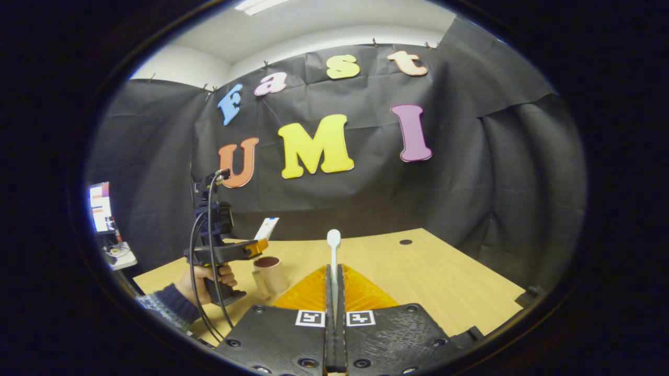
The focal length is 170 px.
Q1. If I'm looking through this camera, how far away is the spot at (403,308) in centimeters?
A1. 6.3

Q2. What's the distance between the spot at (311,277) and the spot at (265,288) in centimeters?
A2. 32.5

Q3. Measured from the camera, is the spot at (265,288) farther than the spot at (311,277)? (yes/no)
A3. yes

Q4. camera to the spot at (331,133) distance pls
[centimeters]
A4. 76.9

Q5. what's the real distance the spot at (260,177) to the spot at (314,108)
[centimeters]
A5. 51.8

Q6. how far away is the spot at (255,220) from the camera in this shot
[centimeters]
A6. 87.3

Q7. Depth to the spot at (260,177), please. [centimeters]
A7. 86.2

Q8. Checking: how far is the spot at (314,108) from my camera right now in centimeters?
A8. 78.6

